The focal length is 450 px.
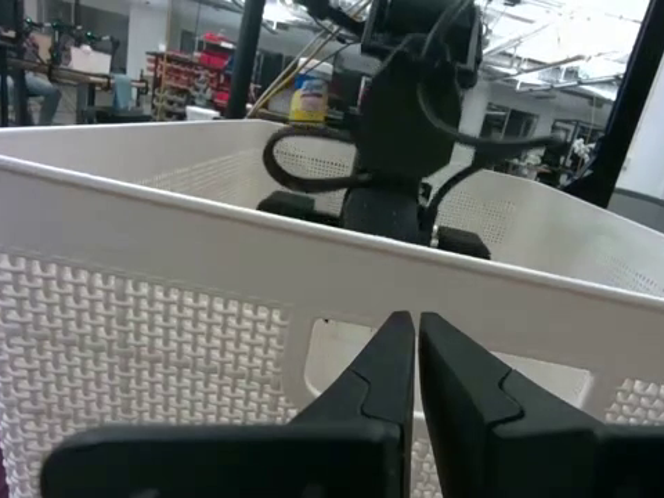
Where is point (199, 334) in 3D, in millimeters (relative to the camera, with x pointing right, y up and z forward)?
(-41, -26, 143)

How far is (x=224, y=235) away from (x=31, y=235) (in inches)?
2.26

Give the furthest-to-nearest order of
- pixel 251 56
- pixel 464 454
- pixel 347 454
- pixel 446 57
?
1. pixel 251 56
2. pixel 446 57
3. pixel 464 454
4. pixel 347 454

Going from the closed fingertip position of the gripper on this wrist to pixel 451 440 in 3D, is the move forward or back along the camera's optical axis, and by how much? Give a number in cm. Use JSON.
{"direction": "back", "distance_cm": 3.4}

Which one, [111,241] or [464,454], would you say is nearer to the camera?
[464,454]

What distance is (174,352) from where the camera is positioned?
0.482 feet

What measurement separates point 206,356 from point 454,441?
0.095 meters

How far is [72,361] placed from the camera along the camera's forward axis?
0.500 feet

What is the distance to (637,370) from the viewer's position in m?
0.130

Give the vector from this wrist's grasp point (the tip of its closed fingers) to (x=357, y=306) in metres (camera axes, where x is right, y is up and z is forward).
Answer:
(-0.013, 0.003, 0.024)

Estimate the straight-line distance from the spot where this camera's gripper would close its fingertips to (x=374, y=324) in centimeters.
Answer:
2.6

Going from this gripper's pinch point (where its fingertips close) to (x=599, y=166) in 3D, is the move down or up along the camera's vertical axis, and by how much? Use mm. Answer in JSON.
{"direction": "up", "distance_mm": 156}

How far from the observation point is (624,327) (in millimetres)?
125

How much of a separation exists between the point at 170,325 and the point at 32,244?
0.045 metres

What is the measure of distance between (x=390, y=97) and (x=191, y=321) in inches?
6.87

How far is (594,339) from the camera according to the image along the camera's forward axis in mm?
127

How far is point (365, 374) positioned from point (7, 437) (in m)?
0.159

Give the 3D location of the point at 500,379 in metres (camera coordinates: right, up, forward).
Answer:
(0.027, -0.021, 0.068)

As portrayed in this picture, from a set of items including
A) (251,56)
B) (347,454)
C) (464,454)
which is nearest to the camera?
(347,454)

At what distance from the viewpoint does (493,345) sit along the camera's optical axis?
0.428ft

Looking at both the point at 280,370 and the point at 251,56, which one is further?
the point at 251,56

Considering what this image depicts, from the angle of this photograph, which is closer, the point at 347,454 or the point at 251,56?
the point at 347,454

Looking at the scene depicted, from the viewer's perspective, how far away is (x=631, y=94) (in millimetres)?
624

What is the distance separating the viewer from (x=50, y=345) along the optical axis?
0.151 meters

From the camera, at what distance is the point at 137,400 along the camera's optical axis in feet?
0.509

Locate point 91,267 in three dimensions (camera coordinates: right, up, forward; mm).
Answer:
(-70, -6, 139)
